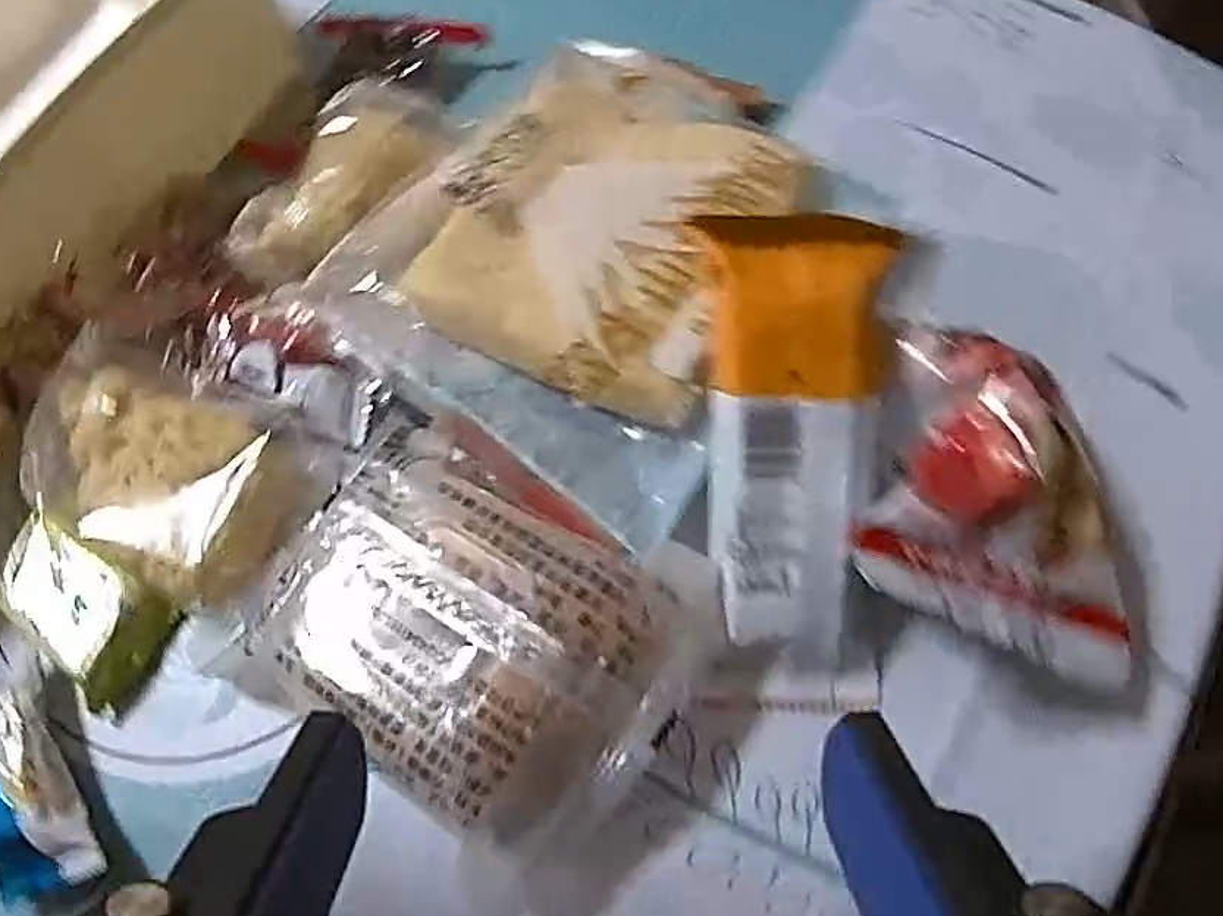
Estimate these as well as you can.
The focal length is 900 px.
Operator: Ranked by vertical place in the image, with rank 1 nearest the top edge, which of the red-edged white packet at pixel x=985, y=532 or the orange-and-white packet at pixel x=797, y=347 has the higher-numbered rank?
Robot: the red-edged white packet
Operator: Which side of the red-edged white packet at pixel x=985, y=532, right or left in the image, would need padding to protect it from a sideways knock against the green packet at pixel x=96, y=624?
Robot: left
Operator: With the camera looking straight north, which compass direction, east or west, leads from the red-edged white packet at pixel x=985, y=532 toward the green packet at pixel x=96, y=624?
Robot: west
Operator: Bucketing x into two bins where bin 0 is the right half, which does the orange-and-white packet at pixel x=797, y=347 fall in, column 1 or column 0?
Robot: column 0
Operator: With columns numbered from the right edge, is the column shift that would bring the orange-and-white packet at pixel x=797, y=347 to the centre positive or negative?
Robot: positive
